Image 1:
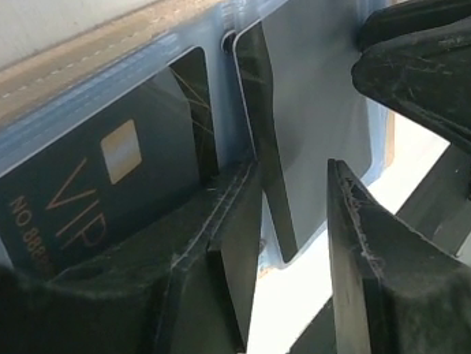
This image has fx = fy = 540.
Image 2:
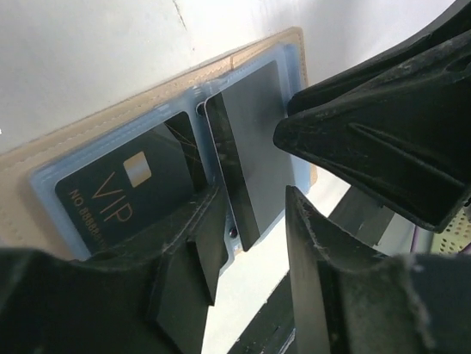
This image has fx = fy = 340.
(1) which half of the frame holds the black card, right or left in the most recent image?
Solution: left
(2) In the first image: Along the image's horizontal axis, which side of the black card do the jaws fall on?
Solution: right
